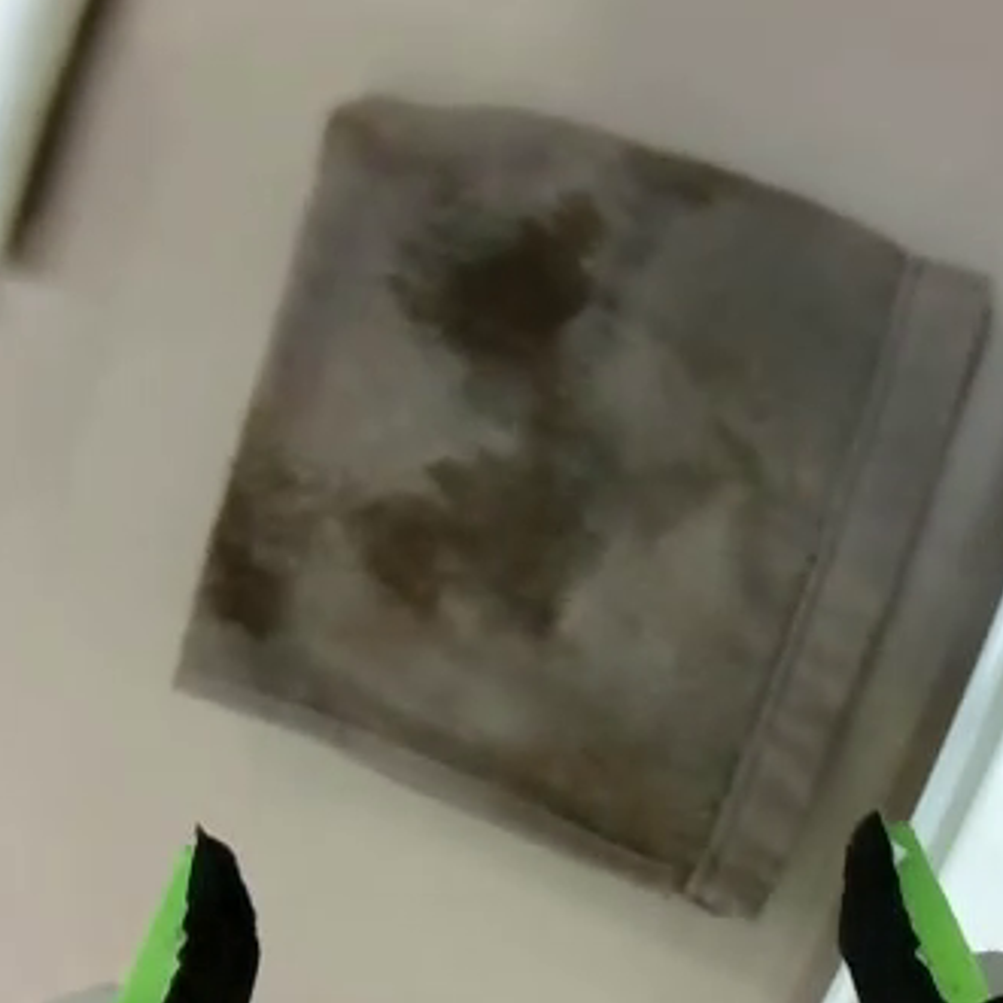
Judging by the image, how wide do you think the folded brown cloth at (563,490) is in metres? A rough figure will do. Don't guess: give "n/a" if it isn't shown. 0.16 m
